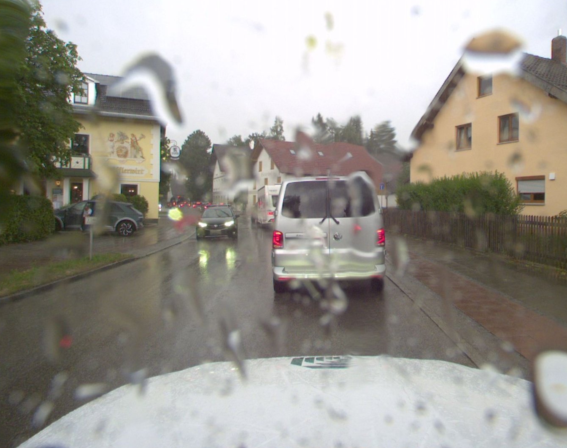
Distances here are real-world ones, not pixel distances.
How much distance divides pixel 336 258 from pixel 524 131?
43.9 feet

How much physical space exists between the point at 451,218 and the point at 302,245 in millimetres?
8047

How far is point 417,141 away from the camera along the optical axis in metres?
21.8

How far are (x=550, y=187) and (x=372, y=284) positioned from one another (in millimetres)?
12196

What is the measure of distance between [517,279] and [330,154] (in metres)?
46.7

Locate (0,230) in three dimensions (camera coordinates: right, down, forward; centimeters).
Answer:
(-867, 15, 1350)

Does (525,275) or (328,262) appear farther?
(525,275)

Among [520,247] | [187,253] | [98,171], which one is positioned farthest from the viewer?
[98,171]

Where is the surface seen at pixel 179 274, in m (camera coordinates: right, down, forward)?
(-2.27, 1.09, 9.38)

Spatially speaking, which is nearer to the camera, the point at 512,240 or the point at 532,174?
the point at 512,240

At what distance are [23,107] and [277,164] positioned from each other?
34.8 m

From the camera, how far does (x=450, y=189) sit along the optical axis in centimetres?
1279

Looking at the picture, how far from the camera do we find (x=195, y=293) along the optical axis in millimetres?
7145

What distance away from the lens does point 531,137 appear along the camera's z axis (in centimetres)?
1517

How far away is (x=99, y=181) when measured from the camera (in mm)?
26295

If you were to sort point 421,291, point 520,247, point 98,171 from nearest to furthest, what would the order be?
point 421,291 → point 520,247 → point 98,171

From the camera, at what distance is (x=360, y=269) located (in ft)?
20.7

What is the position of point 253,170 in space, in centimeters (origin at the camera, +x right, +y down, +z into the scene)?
(-392, -733, 5608)

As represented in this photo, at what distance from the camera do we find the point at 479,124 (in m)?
17.7

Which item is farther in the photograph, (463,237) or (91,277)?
(463,237)

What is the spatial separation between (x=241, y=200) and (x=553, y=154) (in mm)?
49441

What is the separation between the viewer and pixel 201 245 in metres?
15.6

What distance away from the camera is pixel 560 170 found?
1411cm
